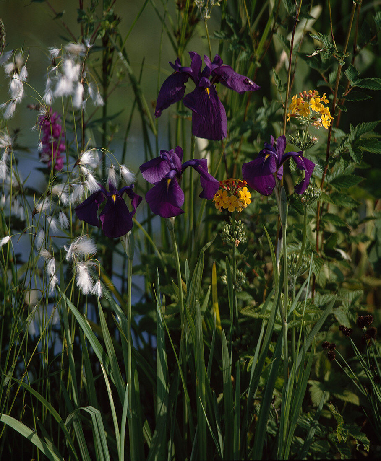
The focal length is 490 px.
Question: Find the depth of the tall iris flower stem at 182,340. [cm] Use a full sentence.
Answer: The tall iris flower stem at 182,340 is at a depth of 59.3 centimeters.

Question: Find the distance between the yellow primula floret at 309,107 and the camera. [cm] Use a full sentence.
Answer: Relative to the camera, the yellow primula floret at 309,107 sits at a depth of 65.1 centimeters.

Question: Find the depth of the white flower cluster at 70,76. [cm] Use a full sentence.
Answer: The z-distance from the camera to the white flower cluster at 70,76 is 62.9 centimeters.

